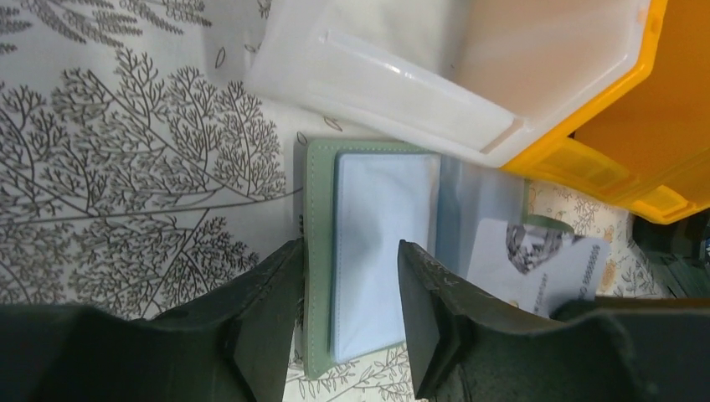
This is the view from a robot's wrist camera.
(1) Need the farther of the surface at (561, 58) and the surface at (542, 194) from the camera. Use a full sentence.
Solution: Measured from the camera, the farther of the surface at (561, 58) and the surface at (542, 194) is the surface at (542, 194).
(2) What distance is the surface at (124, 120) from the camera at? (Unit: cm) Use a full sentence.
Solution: From the lens, the surface at (124, 120) is about 11.3 cm away.
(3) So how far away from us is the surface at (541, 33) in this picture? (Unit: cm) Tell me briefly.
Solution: The depth of the surface at (541, 33) is 14.5 cm.
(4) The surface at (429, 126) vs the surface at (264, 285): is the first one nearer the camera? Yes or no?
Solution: No.
